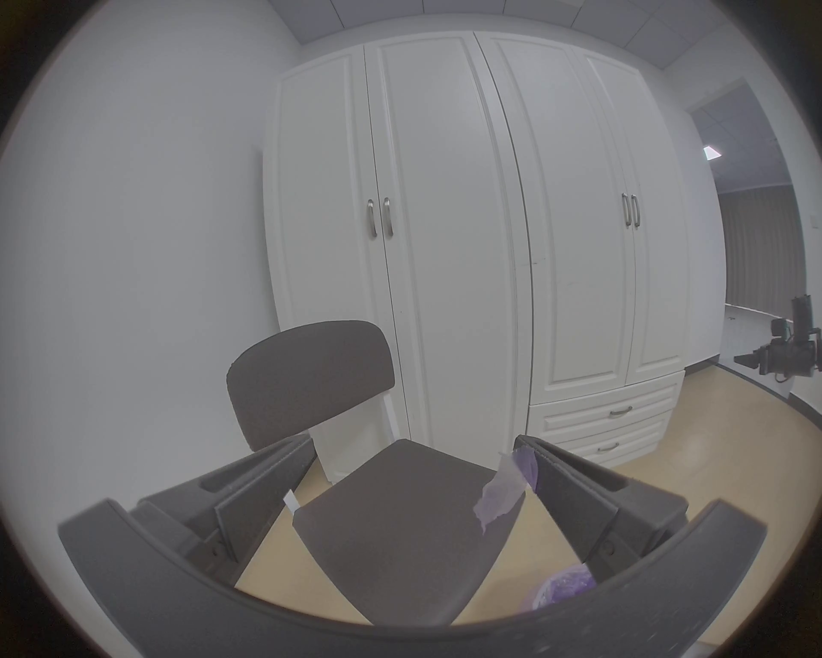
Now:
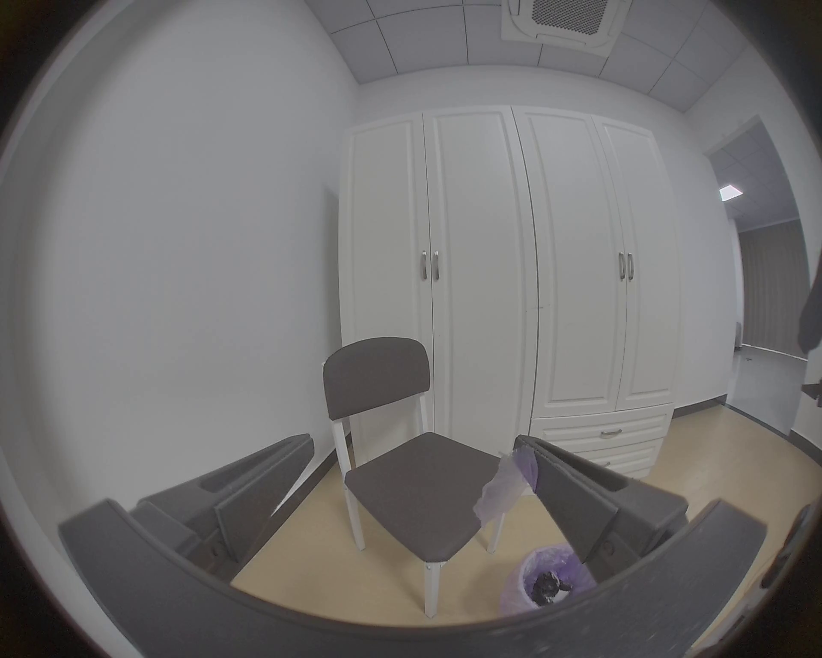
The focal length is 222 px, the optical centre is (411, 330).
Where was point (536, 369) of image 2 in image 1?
[532, 345]
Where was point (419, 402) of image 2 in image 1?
[383, 402]
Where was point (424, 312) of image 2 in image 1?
[379, 283]
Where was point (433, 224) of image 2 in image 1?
[380, 166]
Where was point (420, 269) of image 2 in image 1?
[367, 225]
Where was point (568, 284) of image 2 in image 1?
[565, 232]
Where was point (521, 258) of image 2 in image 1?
[502, 200]
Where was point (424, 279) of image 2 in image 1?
[374, 238]
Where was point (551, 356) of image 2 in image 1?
[550, 326]
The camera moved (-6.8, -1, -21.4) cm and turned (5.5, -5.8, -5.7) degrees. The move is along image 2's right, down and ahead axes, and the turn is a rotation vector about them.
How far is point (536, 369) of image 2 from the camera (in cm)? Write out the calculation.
Match in image 1: (532, 345)
Lens distortion: too large to triangulate
Estimated depth ≈ 77.7 cm
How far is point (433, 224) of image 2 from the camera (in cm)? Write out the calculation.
Match in image 1: (380, 166)
Lens distortion: too large to triangulate
Estimated depth ≈ 80.1 cm
